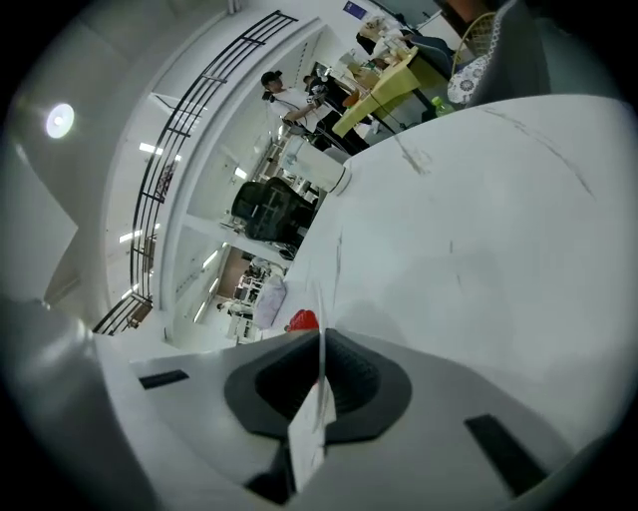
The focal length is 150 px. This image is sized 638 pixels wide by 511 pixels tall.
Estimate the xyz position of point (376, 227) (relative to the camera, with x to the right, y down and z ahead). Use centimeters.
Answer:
(7.7, -4.1, 20.7)

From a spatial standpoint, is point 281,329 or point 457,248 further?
point 281,329

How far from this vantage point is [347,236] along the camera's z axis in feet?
0.884

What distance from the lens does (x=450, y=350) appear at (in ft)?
0.248

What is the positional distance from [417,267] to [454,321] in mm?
58

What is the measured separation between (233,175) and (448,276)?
4.762 meters

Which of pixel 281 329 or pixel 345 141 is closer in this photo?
pixel 281 329

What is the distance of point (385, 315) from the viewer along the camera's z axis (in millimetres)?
138

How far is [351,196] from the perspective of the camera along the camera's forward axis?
322 mm

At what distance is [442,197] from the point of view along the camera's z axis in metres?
0.126

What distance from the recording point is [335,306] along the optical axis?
0.707 ft

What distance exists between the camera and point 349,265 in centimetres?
22.8

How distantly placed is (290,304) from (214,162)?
11.070 ft

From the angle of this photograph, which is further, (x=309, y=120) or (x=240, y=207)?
(x=309, y=120)

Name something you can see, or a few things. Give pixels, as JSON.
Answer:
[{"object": "strawberry", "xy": [302, 320]}]

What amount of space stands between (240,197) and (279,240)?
45.1cm

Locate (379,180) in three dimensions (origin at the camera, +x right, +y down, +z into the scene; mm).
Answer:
(102, -135, 244)

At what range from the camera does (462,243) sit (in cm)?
9.6
